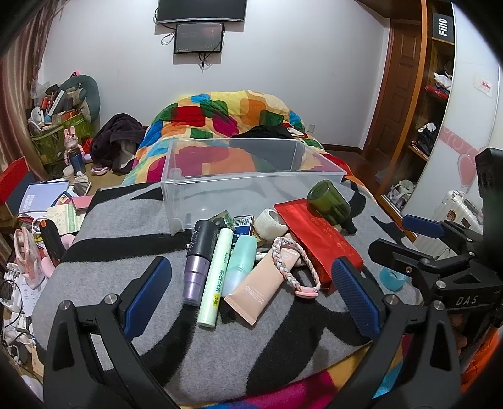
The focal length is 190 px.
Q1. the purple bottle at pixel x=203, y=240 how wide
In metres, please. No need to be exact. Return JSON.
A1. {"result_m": 0.02}

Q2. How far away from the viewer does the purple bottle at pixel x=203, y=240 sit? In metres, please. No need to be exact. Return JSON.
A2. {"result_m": 0.19}

